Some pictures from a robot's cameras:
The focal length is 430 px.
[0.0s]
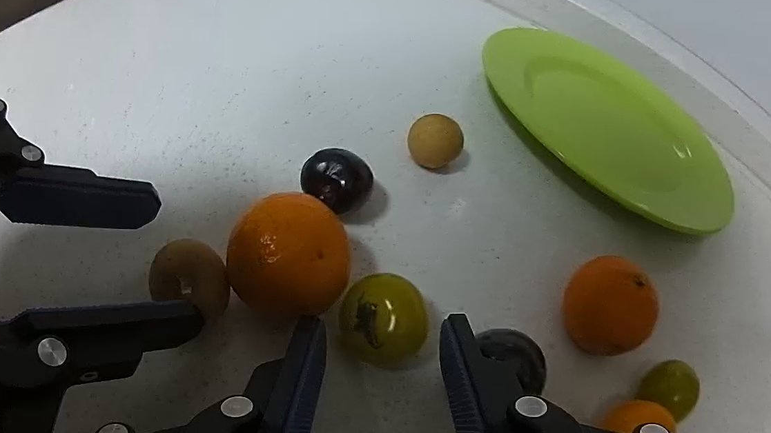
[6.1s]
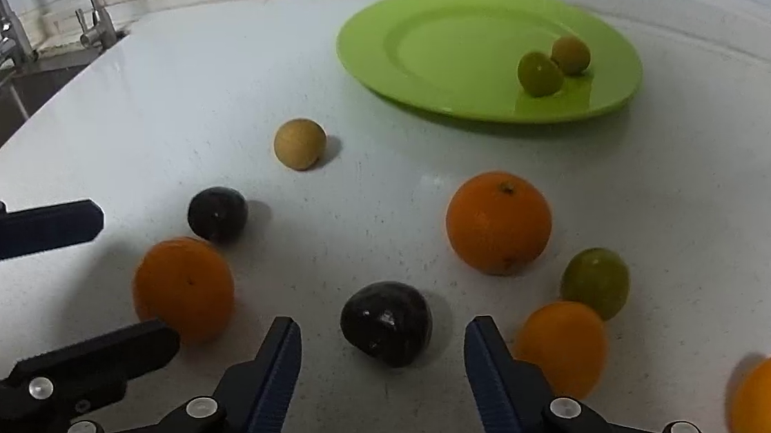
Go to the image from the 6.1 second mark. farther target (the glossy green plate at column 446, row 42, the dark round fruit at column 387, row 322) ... the glossy green plate
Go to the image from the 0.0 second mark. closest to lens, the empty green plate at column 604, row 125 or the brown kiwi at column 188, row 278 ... the brown kiwi
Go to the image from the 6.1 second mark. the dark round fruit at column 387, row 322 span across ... 0.029 metres
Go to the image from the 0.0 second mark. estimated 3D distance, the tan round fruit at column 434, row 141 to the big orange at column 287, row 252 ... 0.097 metres
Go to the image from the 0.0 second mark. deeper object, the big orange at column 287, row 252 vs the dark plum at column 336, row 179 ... the dark plum
